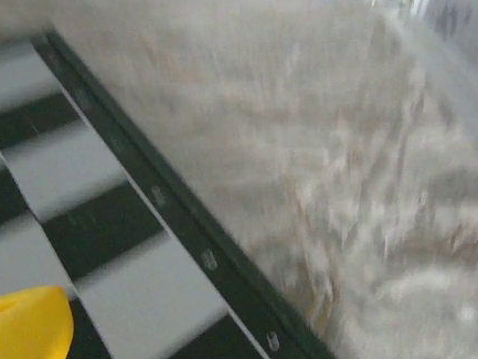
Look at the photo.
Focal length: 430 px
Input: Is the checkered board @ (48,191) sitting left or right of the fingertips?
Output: left
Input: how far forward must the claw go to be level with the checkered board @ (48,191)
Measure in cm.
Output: 9.1
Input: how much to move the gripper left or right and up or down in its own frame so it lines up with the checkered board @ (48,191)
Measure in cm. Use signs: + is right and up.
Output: [-10.2, -2.8]
